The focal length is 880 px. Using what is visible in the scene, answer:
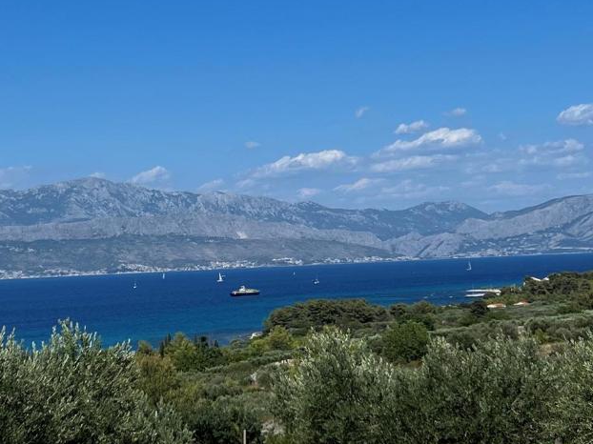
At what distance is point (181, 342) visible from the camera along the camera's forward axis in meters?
53.8

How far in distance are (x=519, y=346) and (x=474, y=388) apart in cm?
123

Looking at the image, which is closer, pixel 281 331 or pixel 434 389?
pixel 434 389

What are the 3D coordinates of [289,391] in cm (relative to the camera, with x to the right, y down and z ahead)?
(-10, 241, 1247)

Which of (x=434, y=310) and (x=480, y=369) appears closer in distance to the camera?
(x=480, y=369)

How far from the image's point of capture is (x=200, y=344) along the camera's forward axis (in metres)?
55.6

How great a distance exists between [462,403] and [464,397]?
0.26 feet

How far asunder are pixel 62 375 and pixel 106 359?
96cm

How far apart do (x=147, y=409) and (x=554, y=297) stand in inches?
2318

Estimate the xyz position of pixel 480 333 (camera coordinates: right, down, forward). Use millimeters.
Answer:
(8269, 5026, 39960)

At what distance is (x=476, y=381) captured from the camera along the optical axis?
36.3ft

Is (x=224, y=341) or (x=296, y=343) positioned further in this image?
(x=224, y=341)

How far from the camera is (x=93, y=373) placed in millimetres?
11671

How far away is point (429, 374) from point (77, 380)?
453 centimetres

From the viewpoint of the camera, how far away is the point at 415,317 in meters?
61.4

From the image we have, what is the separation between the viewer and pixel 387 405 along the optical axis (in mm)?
11085

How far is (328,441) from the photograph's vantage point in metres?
11.1

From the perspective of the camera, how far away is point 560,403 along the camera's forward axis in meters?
11.1

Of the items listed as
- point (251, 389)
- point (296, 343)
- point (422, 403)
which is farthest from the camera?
point (296, 343)

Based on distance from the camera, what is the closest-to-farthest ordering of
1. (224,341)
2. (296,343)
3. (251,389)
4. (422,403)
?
(422,403), (251,389), (296,343), (224,341)

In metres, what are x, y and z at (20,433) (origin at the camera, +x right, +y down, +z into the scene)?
(-3.15, 2.43, 9.88)

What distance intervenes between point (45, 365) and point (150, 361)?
53.2 ft

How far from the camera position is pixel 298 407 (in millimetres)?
11450
